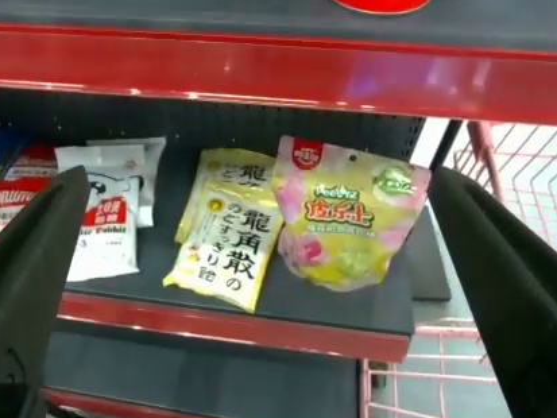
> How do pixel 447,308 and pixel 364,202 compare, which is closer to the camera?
Pixel 364,202.
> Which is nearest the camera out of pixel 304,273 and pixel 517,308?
Pixel 517,308.
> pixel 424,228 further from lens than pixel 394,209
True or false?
True.
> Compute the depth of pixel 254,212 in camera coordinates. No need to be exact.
66 centimetres.
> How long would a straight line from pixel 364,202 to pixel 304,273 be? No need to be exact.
15 centimetres.
